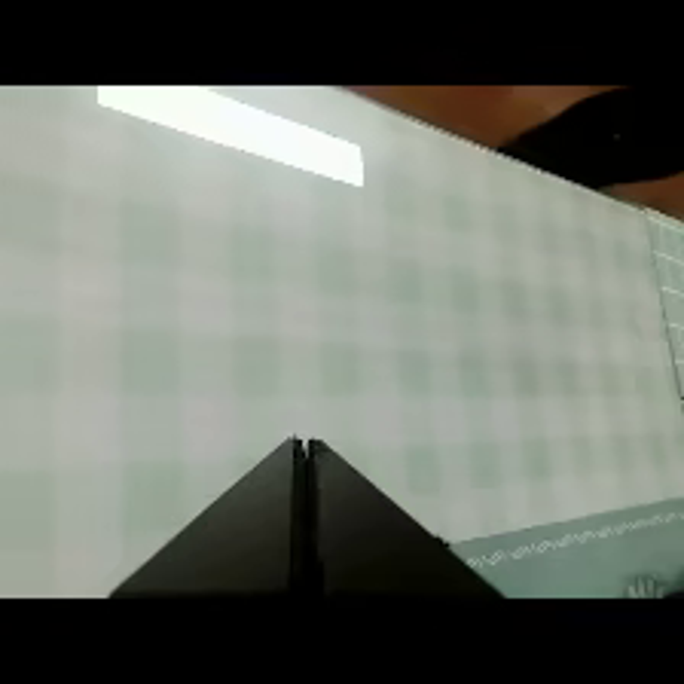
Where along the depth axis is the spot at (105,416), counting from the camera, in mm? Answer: The spot at (105,416) sits 409 mm from the camera.
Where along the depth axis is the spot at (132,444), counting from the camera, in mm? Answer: The spot at (132,444) sits 417 mm from the camera.
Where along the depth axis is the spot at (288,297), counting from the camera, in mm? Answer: The spot at (288,297) sits 507 mm from the camera.
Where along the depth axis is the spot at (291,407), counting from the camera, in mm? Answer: The spot at (291,407) sits 492 mm from the camera.
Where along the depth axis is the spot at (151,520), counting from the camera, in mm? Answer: The spot at (151,520) sits 416 mm from the camera.
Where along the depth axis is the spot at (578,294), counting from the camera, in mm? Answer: The spot at (578,294) sits 748 mm from the camera.
